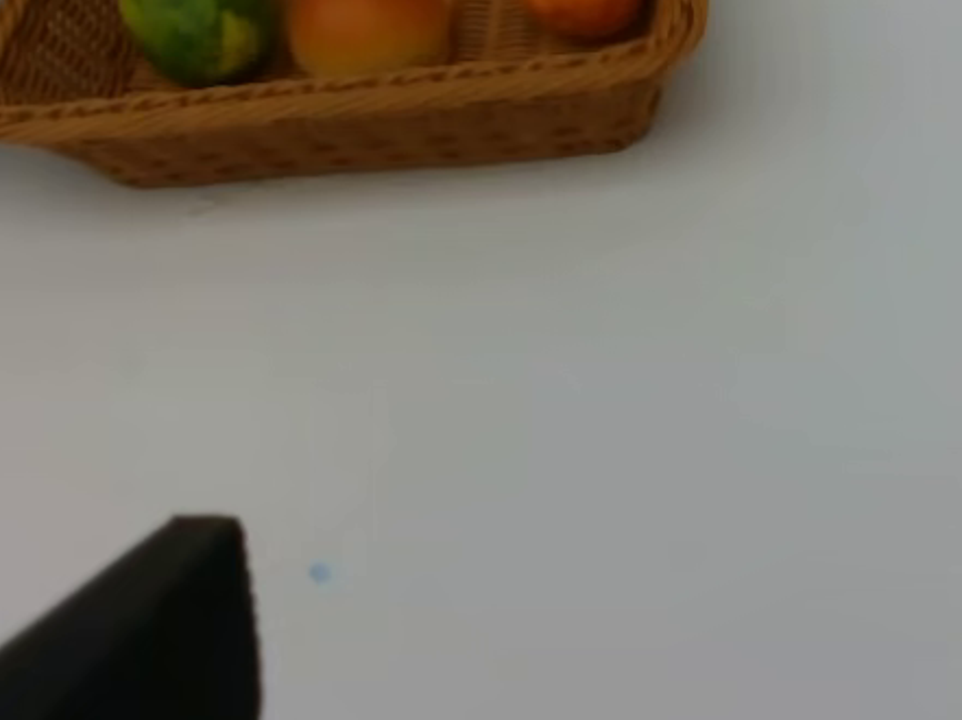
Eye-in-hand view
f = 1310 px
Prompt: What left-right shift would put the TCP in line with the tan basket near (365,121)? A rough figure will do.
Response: 0.12 m left

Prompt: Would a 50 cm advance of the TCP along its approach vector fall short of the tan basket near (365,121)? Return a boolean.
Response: false

